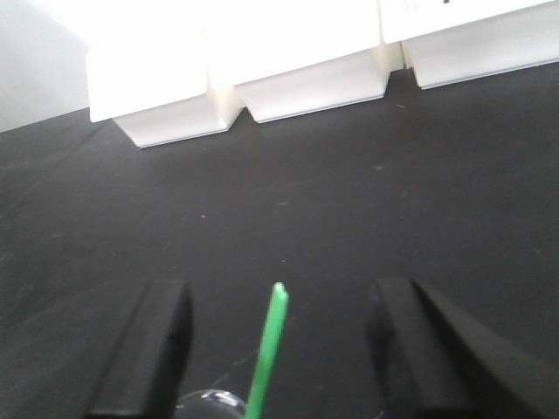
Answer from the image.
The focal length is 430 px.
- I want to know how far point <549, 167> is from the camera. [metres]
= 0.234
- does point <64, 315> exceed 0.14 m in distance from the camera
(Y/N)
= Y
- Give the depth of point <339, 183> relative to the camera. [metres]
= 0.296
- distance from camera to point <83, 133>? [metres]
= 0.648
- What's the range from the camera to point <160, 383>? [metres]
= 0.080
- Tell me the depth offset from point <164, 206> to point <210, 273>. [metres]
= -0.095
